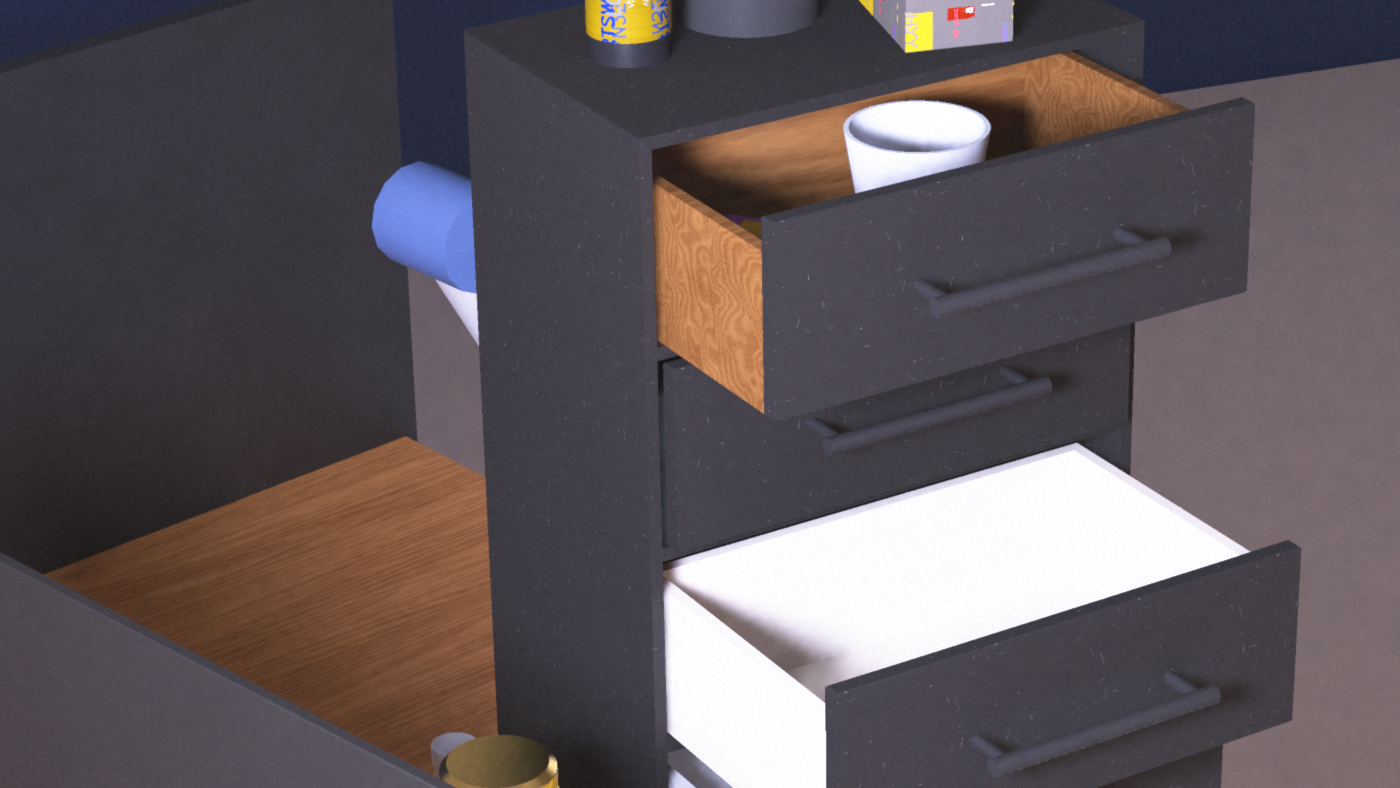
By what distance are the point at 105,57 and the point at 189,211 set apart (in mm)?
160

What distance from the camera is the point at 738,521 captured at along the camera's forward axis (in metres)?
2.247

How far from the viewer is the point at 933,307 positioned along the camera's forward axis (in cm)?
208.2

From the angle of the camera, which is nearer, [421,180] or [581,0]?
[421,180]

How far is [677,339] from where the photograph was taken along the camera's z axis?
217.4cm

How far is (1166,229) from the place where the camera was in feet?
7.177

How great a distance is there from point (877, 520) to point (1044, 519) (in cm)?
13.0

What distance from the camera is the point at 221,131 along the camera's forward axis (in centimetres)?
305.7

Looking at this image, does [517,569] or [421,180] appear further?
[421,180]

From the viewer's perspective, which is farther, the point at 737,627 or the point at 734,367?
the point at 737,627

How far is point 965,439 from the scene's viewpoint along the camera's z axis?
7.595ft

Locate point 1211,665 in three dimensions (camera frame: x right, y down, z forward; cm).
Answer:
(29.9, 15.9, 224.7)

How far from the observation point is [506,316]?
2332mm

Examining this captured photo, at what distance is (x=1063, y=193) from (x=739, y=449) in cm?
24.6

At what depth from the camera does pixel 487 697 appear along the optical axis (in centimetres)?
288.3

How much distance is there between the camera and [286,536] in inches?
123.12

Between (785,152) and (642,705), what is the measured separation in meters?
0.341

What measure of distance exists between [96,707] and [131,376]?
1.010 m

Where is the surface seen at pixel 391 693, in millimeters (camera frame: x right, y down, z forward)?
(-232, 225, 2891)

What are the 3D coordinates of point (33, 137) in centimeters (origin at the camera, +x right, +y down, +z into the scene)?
(-50.9, -19.6, 293.7)

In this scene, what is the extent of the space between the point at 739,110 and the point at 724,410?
0.176 m

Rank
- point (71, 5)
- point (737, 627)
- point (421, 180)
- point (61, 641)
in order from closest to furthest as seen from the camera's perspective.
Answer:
1. point (61, 641)
2. point (737, 627)
3. point (421, 180)
4. point (71, 5)

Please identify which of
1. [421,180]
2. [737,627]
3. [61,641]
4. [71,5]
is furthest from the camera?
[71,5]
